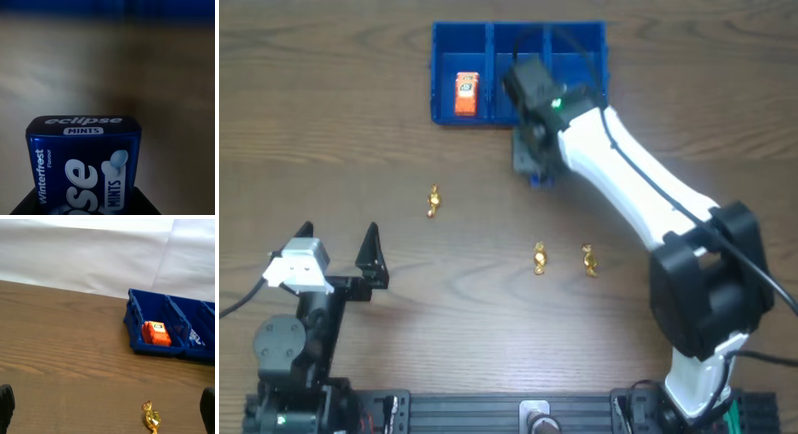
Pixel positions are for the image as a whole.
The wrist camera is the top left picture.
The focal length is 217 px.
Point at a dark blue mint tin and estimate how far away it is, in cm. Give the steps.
Pixel: (81, 175)
Opposite edges: (34, 176), (134, 176)
Apparent span = 134 − 34 = 100 px
True span ≈ 3.4 cm
Distance = focal length × true span ÷ apparent span = 217 × 3.4 ÷ 100 = 7.4 cm
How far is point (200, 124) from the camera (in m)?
0.177
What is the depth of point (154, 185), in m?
0.188
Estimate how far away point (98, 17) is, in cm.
16.4
